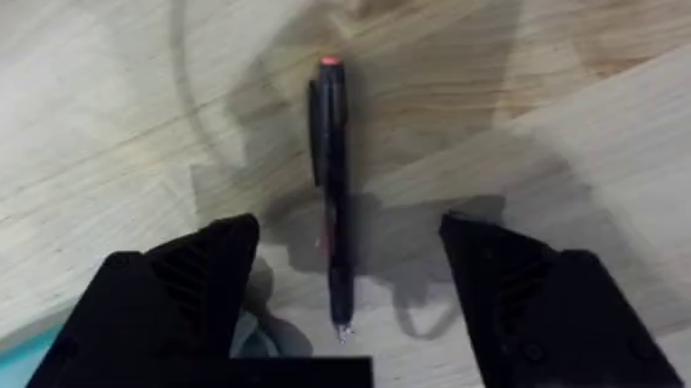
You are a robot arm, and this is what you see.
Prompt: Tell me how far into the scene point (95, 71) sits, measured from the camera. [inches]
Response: 7.5 inches.

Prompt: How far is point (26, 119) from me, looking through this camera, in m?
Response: 0.203 meters.

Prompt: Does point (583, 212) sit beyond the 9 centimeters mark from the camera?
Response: Yes.

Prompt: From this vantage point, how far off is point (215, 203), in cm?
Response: 21.1 centimeters.

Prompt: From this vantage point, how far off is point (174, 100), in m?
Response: 0.191 meters.

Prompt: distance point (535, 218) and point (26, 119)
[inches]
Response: 9.2 inches.

